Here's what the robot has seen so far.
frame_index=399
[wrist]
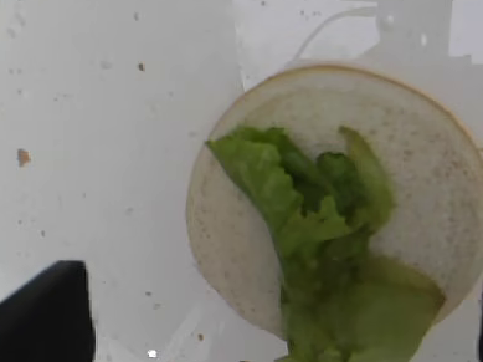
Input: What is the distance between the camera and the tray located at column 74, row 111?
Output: 21.5 centimeters
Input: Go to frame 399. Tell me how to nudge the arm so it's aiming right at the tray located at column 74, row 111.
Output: Left by 7.4 centimeters, then up by 0.5 centimeters
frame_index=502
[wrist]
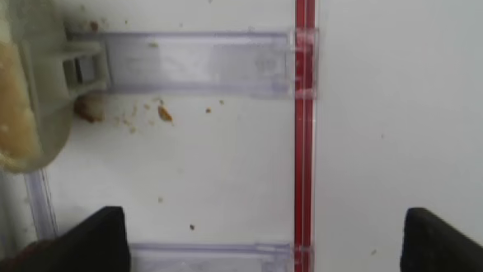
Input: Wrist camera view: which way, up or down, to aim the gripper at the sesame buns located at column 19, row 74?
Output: Up
